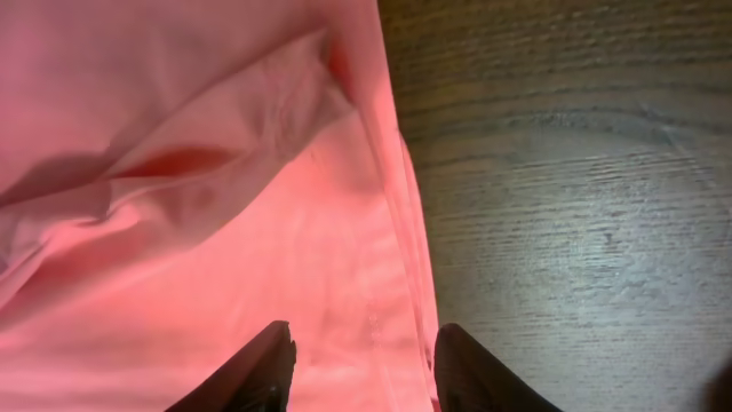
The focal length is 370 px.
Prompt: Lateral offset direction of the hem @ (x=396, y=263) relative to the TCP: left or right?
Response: right

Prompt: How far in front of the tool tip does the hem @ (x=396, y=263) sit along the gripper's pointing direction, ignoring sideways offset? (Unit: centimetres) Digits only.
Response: 4.9

